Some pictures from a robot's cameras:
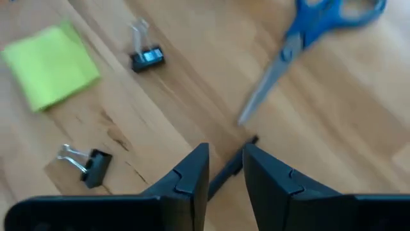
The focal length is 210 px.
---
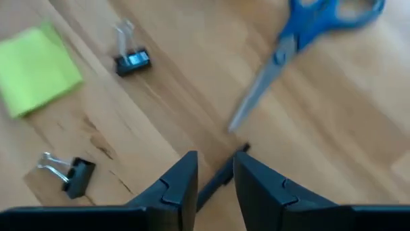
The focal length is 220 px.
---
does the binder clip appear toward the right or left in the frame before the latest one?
left
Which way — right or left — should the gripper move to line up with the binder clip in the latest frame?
left
